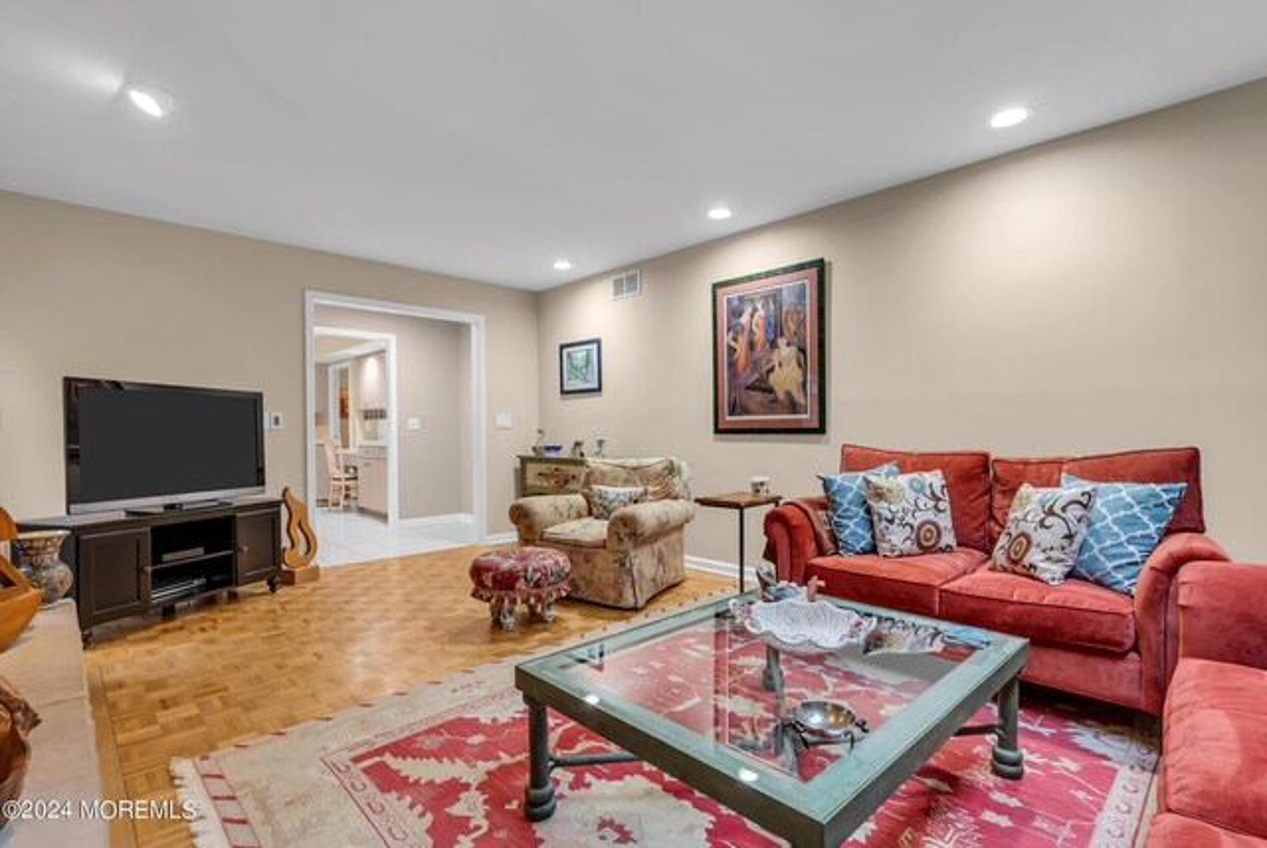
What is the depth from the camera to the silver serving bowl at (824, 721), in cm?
139.1
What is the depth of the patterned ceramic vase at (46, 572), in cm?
223.0
